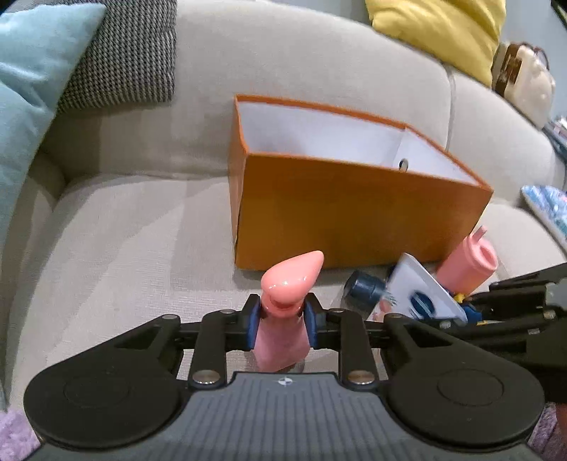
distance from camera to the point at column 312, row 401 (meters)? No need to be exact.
roughly 0.05 m
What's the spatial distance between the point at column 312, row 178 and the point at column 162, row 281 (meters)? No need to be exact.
roughly 0.16 m
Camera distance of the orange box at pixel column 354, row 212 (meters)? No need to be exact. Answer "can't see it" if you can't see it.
roughly 0.22 m
